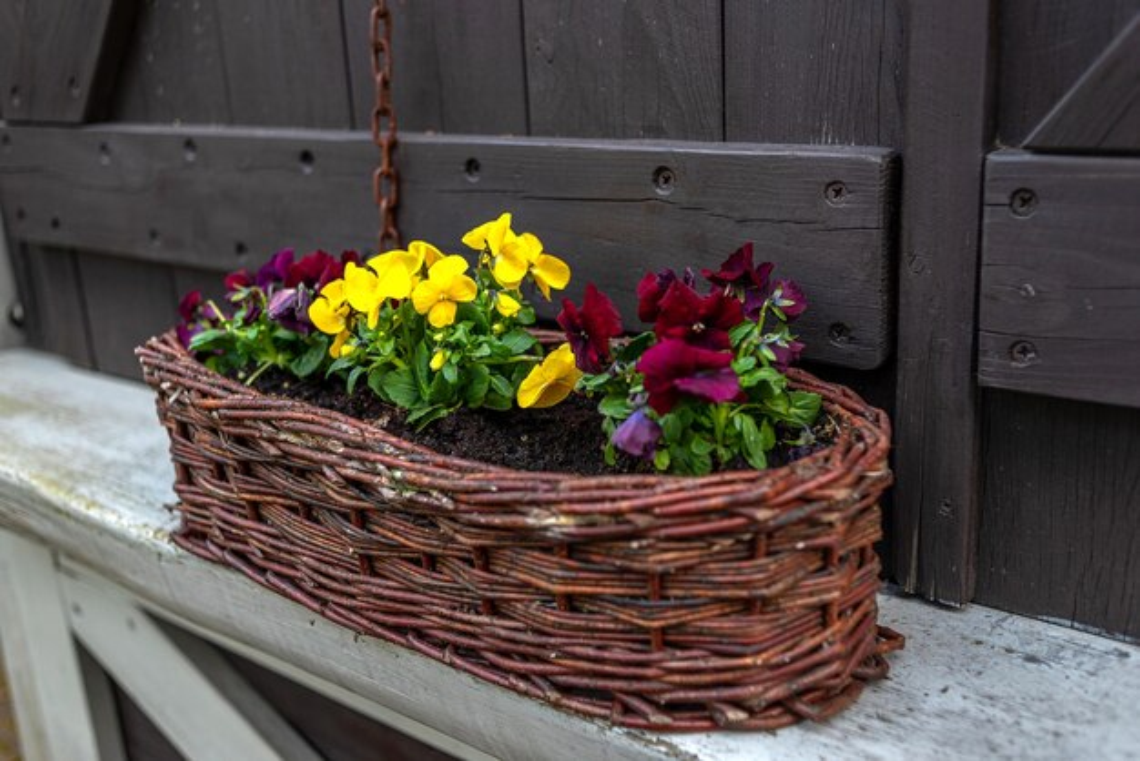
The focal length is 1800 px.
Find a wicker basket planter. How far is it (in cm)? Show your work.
Pixel: (549, 554)
Edge pixels: (177, 483), (898, 636)
Span in the image = √((898 − 177)² + (636 − 483)²) = 737 px
True span ≈ 37.0 cm
Distance from the camera = focal length × true span ÷ span in the image = 1800 × 37.0 ÷ 737 = 90.4 cm
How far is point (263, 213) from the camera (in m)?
1.337
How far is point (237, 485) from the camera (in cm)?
104.6
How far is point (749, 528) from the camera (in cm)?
84.8
